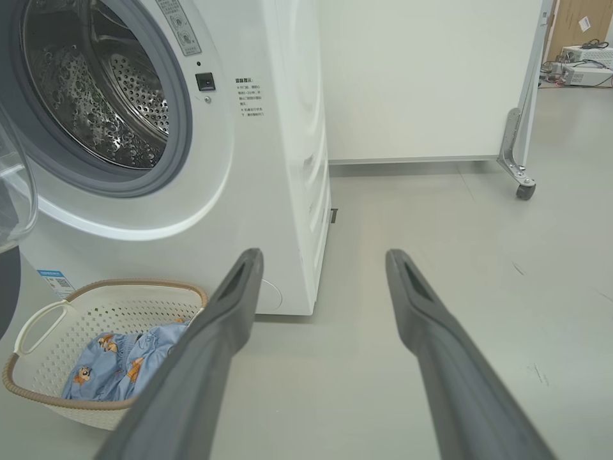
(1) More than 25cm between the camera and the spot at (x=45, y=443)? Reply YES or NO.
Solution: YES.
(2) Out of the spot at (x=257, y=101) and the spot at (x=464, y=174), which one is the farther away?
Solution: The spot at (x=464, y=174).
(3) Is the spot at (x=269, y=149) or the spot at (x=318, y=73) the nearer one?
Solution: The spot at (x=269, y=149).
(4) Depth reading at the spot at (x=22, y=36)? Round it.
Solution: 49cm.
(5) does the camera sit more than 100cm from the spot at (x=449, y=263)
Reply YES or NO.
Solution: NO.
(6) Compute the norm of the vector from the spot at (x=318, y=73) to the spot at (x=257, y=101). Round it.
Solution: 40cm.
